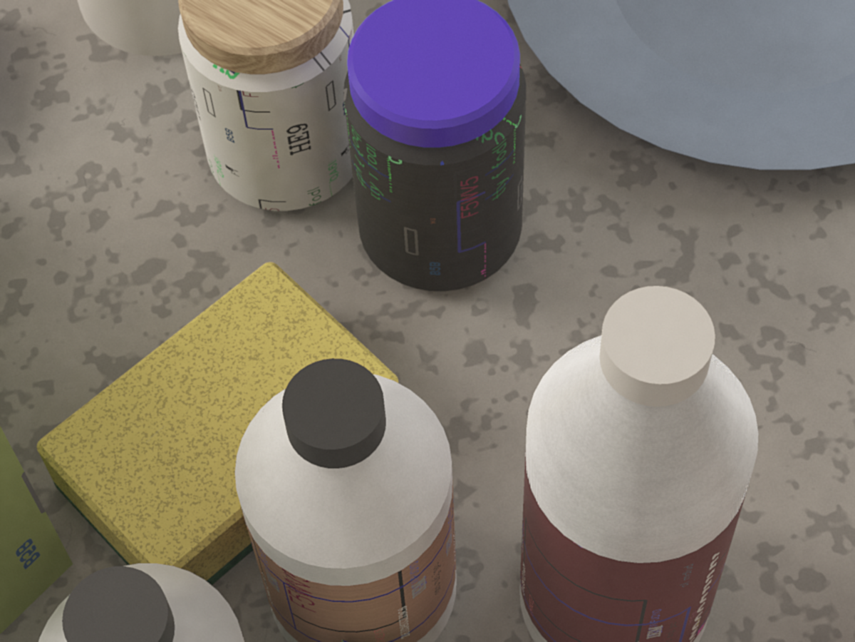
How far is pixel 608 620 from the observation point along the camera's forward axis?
570mm

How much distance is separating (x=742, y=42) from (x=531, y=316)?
0.526ft

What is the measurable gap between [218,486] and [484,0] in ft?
0.876

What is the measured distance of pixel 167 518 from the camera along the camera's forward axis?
624 millimetres

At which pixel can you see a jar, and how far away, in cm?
[437, 140], 61.7 cm

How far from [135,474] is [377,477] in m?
0.132

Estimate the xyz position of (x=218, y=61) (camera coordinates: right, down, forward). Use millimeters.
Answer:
(-76, -94, 647)

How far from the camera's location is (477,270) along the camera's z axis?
69.2 cm

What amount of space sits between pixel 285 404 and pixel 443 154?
13.9 centimetres

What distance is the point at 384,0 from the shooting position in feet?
2.562

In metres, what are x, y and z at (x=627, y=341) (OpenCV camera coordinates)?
(0.053, 0.005, 0.476)

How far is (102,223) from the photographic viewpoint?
0.727 meters

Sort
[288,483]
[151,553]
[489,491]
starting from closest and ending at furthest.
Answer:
1. [288,483]
2. [151,553]
3. [489,491]

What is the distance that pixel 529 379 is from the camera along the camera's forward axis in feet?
2.250

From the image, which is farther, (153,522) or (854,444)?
(854,444)

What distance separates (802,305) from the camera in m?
0.698

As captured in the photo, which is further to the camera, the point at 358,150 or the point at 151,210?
the point at 151,210

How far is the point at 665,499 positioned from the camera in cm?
50.3
